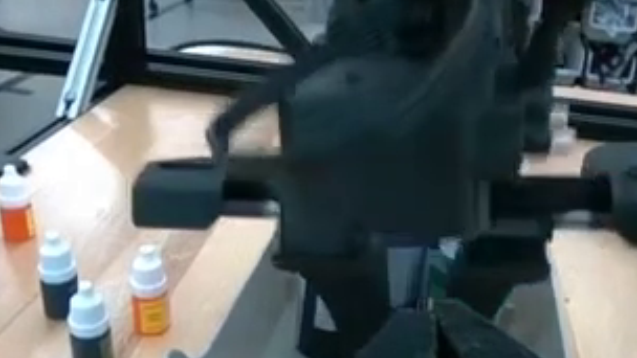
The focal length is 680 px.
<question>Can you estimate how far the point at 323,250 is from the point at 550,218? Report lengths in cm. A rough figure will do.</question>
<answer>Approx. 7 cm.</answer>
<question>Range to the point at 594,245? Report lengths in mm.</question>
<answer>Approx. 478 mm.</answer>
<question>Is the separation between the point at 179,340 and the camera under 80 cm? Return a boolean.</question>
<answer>True</answer>
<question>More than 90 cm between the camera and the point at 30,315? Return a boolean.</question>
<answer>False</answer>
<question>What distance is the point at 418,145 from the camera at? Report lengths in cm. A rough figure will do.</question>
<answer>Approx. 15 cm.</answer>
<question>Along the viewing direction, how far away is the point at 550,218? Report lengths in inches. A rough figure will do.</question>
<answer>Approx. 8 in.</answer>
